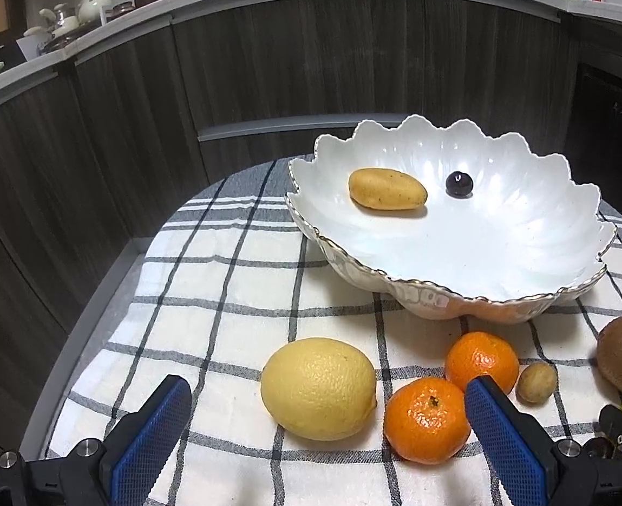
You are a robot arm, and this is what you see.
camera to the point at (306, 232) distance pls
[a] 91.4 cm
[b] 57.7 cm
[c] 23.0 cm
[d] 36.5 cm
c
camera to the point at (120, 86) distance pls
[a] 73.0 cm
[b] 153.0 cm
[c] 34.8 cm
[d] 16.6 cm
a
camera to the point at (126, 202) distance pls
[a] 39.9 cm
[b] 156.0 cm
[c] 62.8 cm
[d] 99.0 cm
d
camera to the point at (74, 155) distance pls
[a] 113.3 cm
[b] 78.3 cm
b
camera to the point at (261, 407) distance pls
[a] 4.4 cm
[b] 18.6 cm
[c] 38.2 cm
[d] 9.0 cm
b
